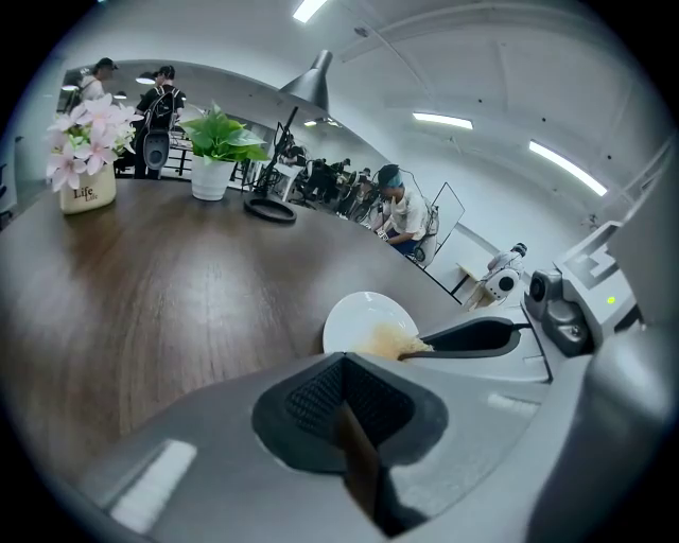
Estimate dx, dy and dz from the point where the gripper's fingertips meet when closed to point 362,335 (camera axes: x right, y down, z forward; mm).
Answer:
(17, 18, 66)

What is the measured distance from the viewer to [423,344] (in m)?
0.112

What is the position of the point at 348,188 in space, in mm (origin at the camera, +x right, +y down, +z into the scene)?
(175, -1957, 3397)

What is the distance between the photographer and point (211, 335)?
0.340ft

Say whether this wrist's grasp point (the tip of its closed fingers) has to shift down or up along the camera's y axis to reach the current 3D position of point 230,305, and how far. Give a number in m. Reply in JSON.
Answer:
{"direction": "up", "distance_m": 0.022}

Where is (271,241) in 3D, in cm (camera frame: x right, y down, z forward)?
(-12.3, -5.7, 26.6)

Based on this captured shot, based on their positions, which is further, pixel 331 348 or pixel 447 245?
pixel 447 245

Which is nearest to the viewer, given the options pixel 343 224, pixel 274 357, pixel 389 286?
pixel 274 357

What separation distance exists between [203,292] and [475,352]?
0.228 meters

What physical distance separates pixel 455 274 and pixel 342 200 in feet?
9.747

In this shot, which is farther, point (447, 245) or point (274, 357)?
point (447, 245)

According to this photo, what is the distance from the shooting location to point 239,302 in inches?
5.61

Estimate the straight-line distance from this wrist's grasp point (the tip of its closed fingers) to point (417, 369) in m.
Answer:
0.052

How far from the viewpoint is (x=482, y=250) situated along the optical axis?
2562 millimetres

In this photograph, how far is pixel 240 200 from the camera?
0.356 metres

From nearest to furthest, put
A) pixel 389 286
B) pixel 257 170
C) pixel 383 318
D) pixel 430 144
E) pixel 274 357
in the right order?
pixel 274 357, pixel 383 318, pixel 389 286, pixel 257 170, pixel 430 144

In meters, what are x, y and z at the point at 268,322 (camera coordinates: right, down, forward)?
(-0.069, 0.047, 0.142)

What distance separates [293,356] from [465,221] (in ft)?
12.718

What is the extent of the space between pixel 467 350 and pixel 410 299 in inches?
9.01

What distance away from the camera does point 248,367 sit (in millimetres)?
101

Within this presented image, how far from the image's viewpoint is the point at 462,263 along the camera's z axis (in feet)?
9.316

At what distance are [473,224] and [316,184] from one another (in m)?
3.270

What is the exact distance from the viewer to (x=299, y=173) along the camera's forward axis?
2962 millimetres

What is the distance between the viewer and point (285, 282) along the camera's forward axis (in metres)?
0.200

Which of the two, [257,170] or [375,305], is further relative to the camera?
[257,170]

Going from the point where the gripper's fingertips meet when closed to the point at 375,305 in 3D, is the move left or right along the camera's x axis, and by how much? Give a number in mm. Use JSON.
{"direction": "right", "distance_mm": 43}

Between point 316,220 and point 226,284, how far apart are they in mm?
397
